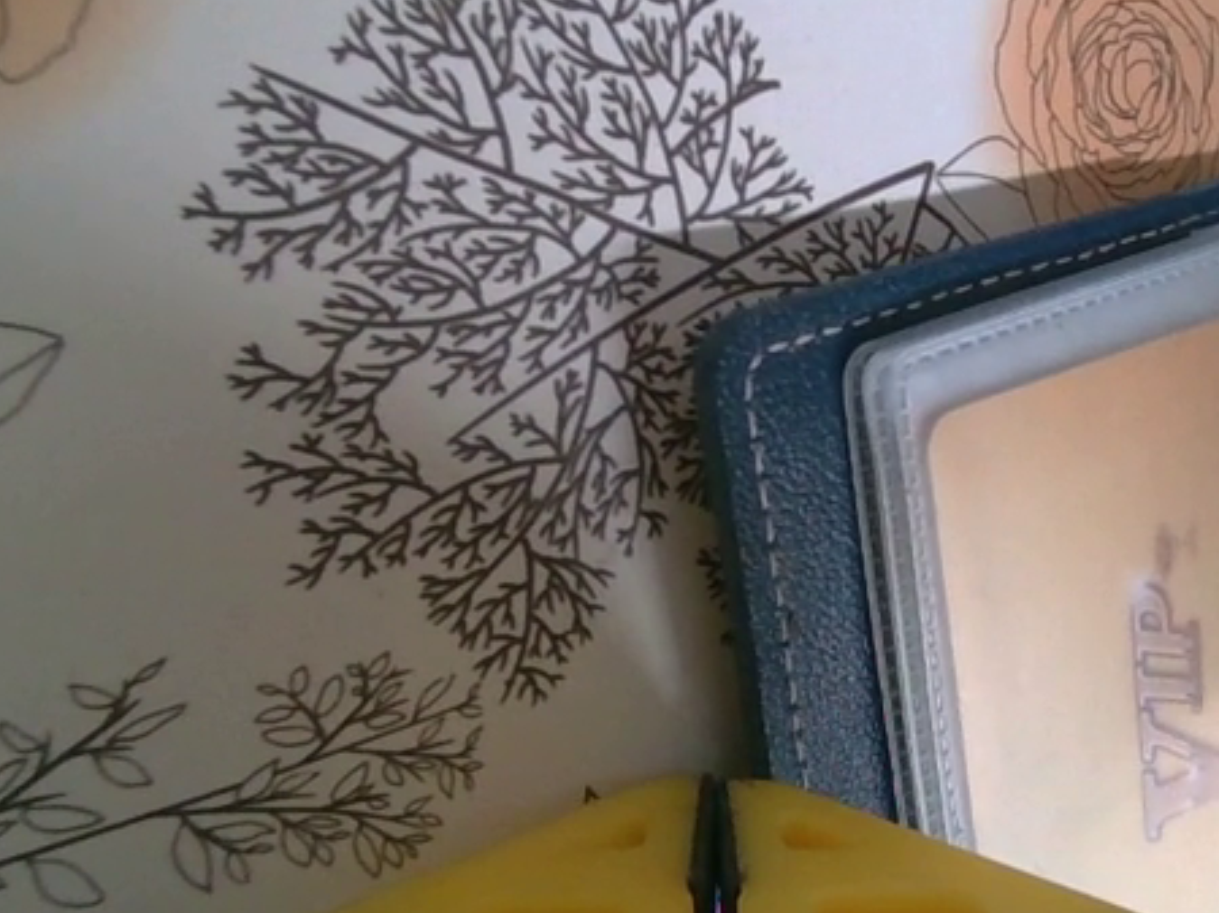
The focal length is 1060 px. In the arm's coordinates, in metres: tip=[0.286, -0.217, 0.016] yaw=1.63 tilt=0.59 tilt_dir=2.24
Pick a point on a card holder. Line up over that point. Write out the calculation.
Card holder: pixel (792, 521)
Spot straight below the gripper: (706, 817)
Offset right in the picture ≈ 0.003 m
Offset up in the picture ≈ 0.029 m
Picture right, in the arm's axes = (cos(yaw), sin(yaw)) = (cos(1.63), sin(1.63)) = (-0.059, 0.998)
Picture up, in the arm's axes = (-sin(yaw), cos(yaw)) = (-0.998, -0.059)
Move = offset right × picture right + offset up × picture up = 0.003 × (-0.059, 0.998) + 0.029 × (-0.998, -0.059) = (-0.029, 0.001) m
Target = tip + move = (0.286, -0.217) + (-0.029, 0.001) = (0.257, -0.216) m
Length of the move = √((-0.029)² + 0.001²) = 0.029 m
Lined up to begin with (within 0.02 m)? 0.029 ≥ 0.02, so no
